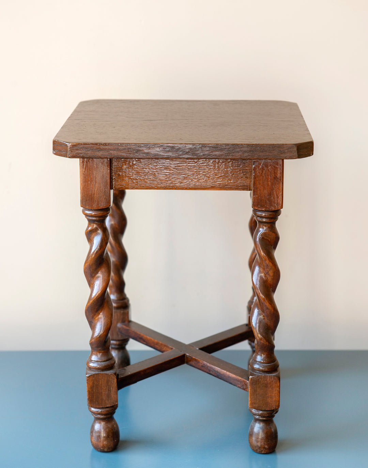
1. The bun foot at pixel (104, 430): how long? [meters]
0.06 meters.
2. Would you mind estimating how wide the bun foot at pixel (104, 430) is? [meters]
0.04 meters.
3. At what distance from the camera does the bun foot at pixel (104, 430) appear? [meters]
1.32 meters.
